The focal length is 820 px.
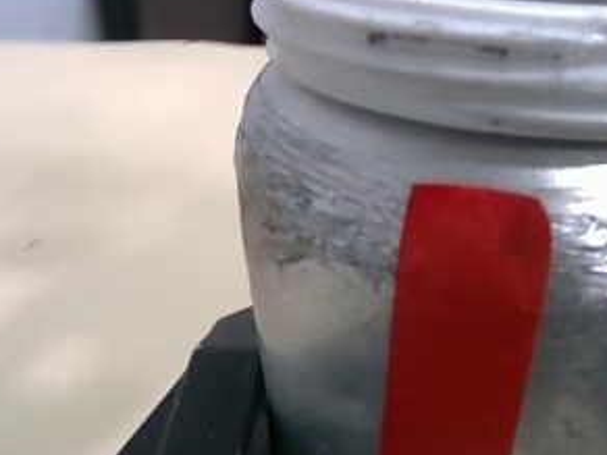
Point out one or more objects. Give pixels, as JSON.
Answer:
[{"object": "red band", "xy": [441, 439]}]

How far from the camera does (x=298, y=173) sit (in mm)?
61

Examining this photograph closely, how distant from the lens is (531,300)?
53 millimetres

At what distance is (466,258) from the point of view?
54 mm

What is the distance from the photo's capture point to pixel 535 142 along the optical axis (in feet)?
0.179

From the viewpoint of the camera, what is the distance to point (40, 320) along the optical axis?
1.221ft

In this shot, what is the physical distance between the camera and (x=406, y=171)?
5.6 cm

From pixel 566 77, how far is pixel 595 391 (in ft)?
0.071

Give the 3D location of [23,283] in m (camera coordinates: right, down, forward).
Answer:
(-0.130, 0.027, 0.402)

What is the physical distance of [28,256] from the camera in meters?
0.423

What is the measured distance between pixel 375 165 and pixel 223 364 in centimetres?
2.7

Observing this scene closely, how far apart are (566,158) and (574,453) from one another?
0.070 ft

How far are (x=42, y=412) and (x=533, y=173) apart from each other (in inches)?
11.68

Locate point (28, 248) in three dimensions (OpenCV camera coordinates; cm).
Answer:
(-13.8, 1.1, 43.2)

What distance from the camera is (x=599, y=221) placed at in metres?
0.053
